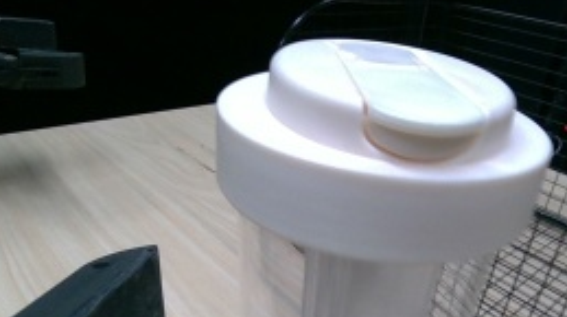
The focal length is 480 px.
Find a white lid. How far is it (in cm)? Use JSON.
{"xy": [384, 158], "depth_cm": 9.5}
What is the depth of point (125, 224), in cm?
35.9
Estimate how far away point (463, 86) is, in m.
0.113
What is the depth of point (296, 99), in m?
0.101
